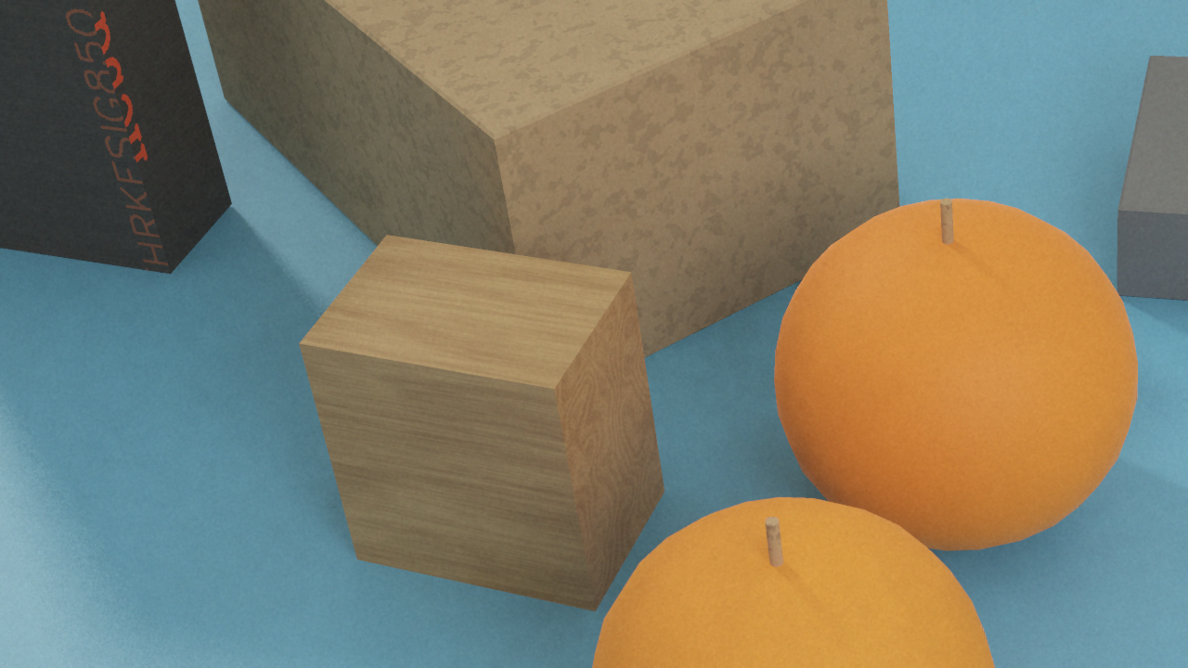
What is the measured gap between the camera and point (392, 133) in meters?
0.581

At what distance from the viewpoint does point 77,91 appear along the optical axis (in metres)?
0.606

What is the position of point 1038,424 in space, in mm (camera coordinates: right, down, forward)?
(92, 19, 464)

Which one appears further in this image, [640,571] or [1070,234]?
[1070,234]

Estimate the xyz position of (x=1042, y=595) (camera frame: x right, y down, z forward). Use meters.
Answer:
(0.099, 0.058, 0.495)

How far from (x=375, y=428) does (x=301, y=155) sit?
0.596 feet

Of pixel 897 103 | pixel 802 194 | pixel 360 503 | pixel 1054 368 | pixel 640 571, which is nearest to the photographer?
pixel 640 571

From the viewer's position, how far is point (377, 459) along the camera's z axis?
1.665 ft

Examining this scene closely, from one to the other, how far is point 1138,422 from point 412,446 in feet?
0.570

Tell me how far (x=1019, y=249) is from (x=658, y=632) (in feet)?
0.412

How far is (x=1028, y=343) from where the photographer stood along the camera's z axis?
464 mm

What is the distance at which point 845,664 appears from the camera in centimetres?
39.7

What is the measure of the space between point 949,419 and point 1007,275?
3.4cm

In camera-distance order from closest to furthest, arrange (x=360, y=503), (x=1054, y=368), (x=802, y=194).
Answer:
(x=1054, y=368), (x=360, y=503), (x=802, y=194)

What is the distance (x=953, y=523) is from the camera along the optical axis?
47.7 centimetres

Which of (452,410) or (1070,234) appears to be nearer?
(452,410)

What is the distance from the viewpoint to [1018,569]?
502mm

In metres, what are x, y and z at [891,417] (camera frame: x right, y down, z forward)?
(0.062, 0.017, 0.467)

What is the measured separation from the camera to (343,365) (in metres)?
0.492

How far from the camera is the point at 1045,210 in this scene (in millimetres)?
608

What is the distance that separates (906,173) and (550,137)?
0.141 meters

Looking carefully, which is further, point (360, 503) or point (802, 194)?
point (802, 194)

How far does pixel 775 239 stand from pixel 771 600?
194mm
